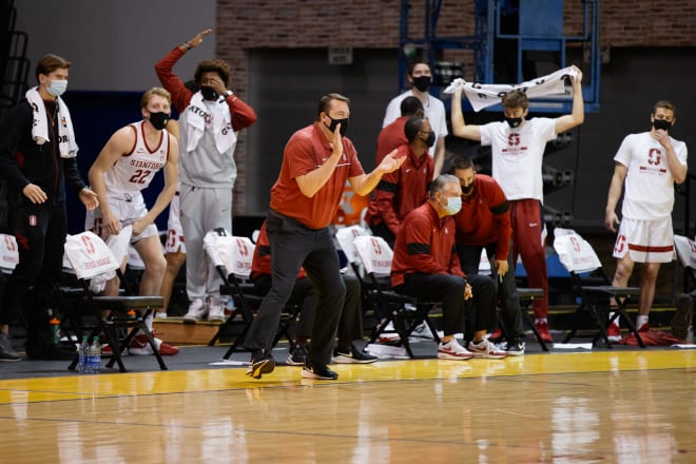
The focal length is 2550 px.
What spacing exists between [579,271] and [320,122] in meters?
7.10

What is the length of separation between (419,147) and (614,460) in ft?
37.9

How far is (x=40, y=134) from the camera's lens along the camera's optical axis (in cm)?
1801

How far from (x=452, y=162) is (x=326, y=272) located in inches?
172

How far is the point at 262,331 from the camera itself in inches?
617

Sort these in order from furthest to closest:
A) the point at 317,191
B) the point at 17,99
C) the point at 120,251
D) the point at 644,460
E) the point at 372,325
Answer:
the point at 17,99 → the point at 372,325 → the point at 120,251 → the point at 317,191 → the point at 644,460

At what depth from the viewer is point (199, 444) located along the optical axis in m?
10.8

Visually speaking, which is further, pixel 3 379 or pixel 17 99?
pixel 17 99

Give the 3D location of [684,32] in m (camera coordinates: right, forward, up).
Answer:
(4.58, 34.61, 2.72)

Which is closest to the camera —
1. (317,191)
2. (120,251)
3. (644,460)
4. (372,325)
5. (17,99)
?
(644,460)

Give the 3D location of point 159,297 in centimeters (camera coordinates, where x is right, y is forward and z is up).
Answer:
(-128, 1735, -45)

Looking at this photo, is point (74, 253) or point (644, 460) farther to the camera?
point (74, 253)

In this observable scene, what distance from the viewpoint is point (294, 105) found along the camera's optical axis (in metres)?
36.5

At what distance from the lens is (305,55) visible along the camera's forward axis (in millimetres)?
36510

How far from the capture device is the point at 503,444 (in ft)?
35.5

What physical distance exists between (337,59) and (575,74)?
13.9 m

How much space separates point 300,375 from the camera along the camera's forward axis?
54.4 feet

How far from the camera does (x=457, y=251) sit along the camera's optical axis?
20.6 meters

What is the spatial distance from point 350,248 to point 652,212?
13.2 ft

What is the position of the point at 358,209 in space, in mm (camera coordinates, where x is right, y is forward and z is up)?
(131, 33242, 296)

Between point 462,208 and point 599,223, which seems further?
point 599,223

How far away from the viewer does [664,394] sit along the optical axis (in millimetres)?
14676

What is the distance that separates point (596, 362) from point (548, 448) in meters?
8.39
